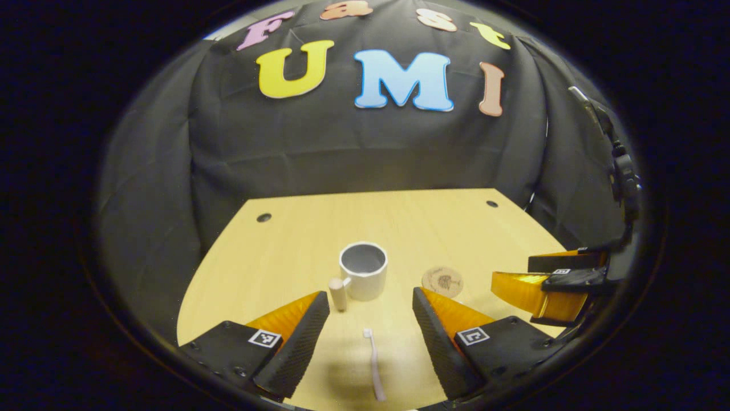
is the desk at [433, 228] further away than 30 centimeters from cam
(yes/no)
Yes
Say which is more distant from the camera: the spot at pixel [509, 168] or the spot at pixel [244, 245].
spot at pixel [509, 168]
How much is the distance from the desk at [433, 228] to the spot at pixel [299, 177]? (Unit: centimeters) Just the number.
56.7
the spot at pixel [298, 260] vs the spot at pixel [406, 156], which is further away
spot at pixel [406, 156]
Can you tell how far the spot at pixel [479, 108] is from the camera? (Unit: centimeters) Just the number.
53.5
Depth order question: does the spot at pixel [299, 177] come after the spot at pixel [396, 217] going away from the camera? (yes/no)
Yes
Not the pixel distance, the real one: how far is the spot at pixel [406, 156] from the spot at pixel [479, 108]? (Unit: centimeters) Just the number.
42.3
